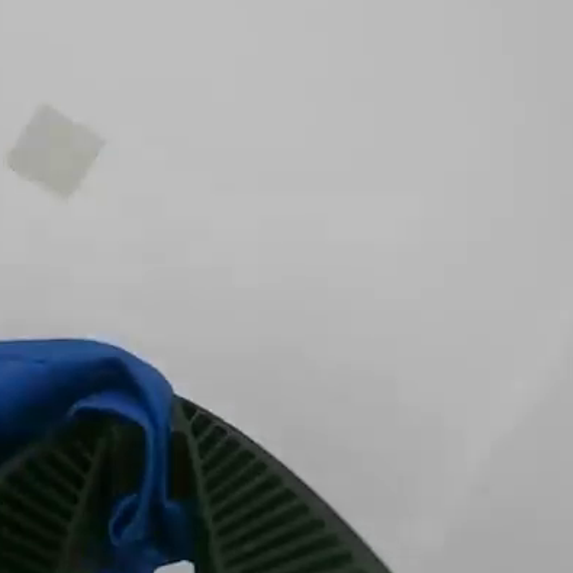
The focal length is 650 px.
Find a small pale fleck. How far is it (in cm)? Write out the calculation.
Location: (54, 153)
Edge pixels: (22, 132), (87, 170)
Size in the image = sqrt((87 - 22)**2 + (170 - 132)**2) = 75 px
Actual size ~ 5.9 cm
Depth = focal length * actual size / size in the image = 650 * 5.9 / 75 = 51.1 cm
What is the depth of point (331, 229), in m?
0.603
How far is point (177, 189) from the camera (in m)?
0.567
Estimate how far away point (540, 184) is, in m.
0.634
